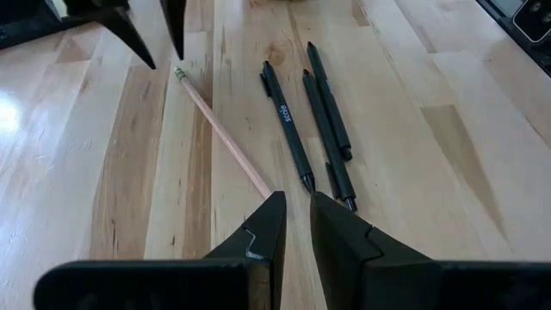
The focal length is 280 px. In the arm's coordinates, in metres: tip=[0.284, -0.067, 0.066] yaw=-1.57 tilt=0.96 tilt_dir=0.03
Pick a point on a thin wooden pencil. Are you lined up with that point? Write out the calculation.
Thin wooden pencil: at (203, 107)
Where the gripper would land if it went straight down: (299, 258)
Error right in the image: about -0.079 m
Error up in the image: about 0.130 m
Image right, in the arm's axes = (cos(yaw), sin(yaw)) = (cos(-1.57), sin(-1.57)) = (0.001, -1.000)
Image up, in the arm's axes = (-sin(yaw), cos(yaw)) = (1.000, 0.001)
Move = error right * image right + error up * image up = -0.079 * (0.001, -1.000) + 0.130 * (1.000, 0.001) = (0.130, 0.079) m
Target = tip + move = (0.284, -0.067) + (0.130, 0.079) = (0.414, 0.012) m
Length of the move = sqrt(0.130^2 + 0.079^2) = 0.152 m
Lined up (within 0.02 m)? 0.152 >= 0.02, so no
